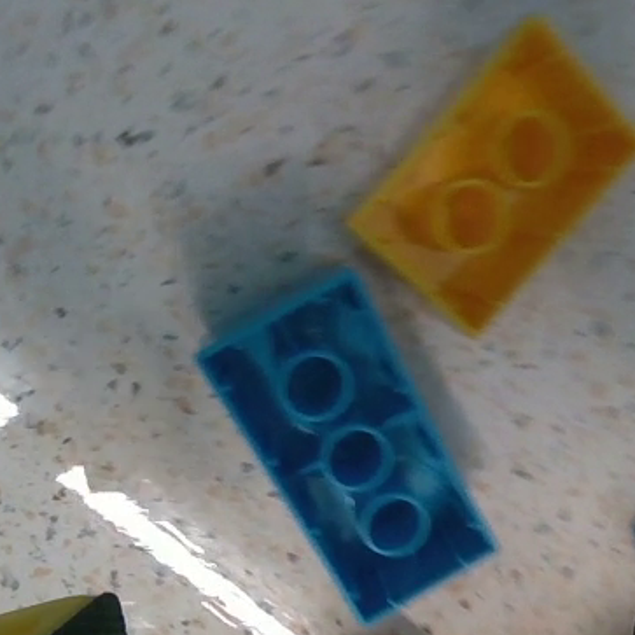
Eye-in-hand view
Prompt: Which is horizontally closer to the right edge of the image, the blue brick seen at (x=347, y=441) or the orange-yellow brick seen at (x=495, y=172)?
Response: The orange-yellow brick.

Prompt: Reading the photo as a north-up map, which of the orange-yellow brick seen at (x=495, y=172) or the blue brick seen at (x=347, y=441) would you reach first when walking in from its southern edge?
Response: The blue brick.

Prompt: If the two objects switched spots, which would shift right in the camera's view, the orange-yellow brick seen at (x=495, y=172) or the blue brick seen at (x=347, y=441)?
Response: The blue brick.

